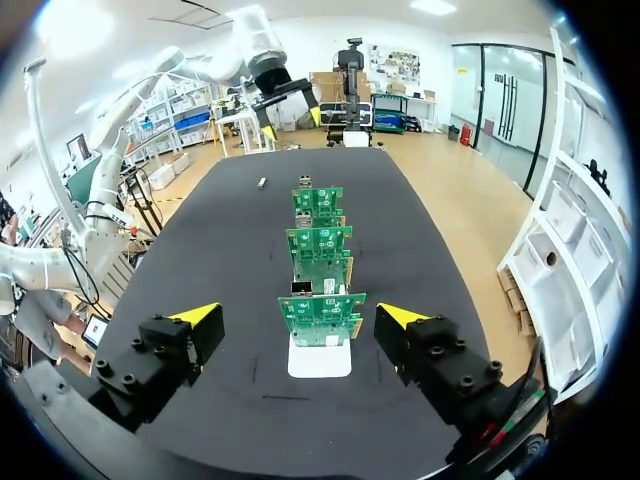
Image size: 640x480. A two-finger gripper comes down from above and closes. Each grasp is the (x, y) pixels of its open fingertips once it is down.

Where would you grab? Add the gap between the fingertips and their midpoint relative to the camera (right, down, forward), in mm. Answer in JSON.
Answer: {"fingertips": [[274, 304], [374, 317]], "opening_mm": 84, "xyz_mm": [13, 64, 163]}

